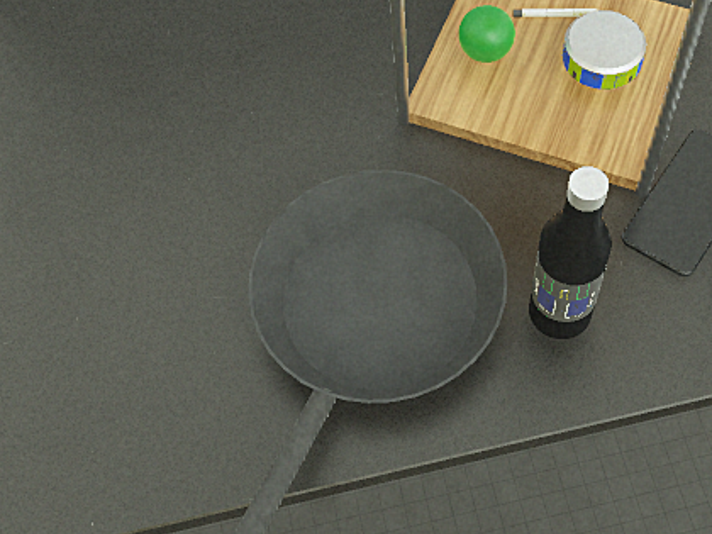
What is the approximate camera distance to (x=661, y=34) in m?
1.114

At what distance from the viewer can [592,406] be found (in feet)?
3.115

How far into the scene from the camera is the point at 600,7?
1.137 m

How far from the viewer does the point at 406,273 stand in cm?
102.0

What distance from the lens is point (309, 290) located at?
1.020 m

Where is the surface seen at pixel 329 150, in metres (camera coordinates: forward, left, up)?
(1.097, 0.027, 0.122)

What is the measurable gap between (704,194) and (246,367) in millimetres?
481

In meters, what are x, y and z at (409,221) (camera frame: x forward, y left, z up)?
(1.047, -0.054, 0.046)

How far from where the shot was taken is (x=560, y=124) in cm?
107.0

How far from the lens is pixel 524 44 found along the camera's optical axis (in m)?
1.120

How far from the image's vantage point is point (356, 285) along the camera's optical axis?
40.10 inches

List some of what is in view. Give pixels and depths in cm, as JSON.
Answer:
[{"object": "pan", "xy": [367, 305], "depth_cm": 100.8}, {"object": "ball", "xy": [487, 33], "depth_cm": 106.4}, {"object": "can", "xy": [604, 50], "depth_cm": 106.6}]
